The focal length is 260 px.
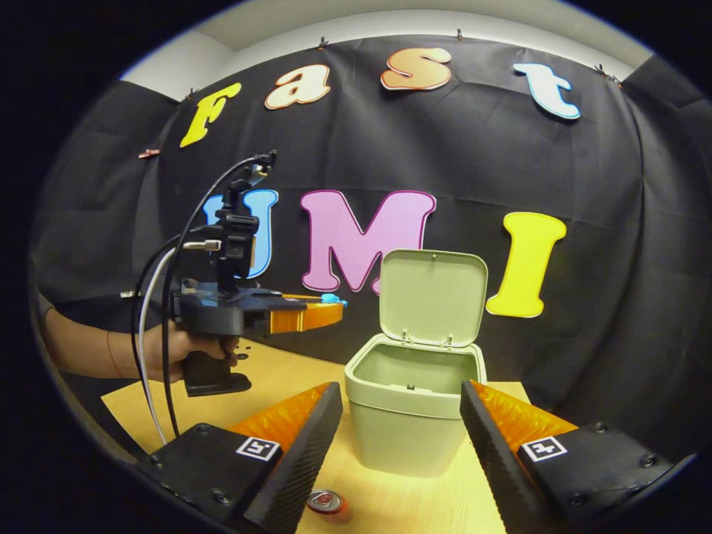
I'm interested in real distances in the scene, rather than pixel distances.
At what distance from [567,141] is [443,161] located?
34.6 centimetres

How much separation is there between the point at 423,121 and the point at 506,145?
0.699 feet

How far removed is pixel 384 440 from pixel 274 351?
2.287ft

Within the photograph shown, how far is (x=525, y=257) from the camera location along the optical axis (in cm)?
49.5

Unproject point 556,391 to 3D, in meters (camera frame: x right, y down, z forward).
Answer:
(0.607, 0.446, 0.514)

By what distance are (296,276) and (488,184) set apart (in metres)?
0.568

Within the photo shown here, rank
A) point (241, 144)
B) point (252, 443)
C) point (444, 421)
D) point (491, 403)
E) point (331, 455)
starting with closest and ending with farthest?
point (252, 443), point (491, 403), point (444, 421), point (331, 455), point (241, 144)

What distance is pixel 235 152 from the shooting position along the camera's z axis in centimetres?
66.8

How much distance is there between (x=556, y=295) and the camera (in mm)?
481

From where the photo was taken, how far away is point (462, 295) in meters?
0.404

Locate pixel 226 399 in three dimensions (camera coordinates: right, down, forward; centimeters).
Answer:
(-39.0, 40.3, 55.2)

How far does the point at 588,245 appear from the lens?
42.4cm

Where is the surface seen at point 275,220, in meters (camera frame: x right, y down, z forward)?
(-0.236, -0.151, 0.697)

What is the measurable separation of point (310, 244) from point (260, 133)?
1.514ft

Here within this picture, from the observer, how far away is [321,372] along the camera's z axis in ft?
2.479

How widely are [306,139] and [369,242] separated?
1.263 feet

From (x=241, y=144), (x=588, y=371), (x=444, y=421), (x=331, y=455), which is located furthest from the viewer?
(x=241, y=144)

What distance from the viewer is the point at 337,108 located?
579mm

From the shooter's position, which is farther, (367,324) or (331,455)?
(367,324)

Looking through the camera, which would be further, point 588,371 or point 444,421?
point 588,371

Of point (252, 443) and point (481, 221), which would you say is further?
point (481, 221)

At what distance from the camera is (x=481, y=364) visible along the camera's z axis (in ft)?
1.047

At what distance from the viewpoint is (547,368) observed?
1.713 feet
